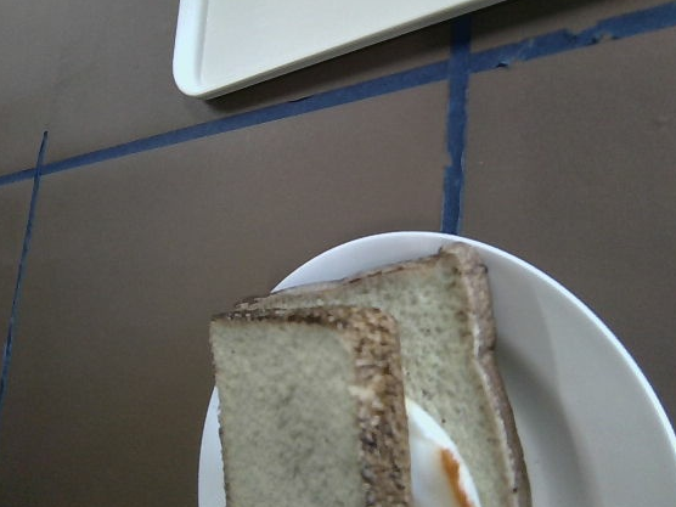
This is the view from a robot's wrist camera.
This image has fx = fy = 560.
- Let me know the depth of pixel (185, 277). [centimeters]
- 35.4 cm
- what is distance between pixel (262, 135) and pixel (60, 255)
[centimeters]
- 22.7 cm
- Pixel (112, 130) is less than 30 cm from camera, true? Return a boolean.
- false
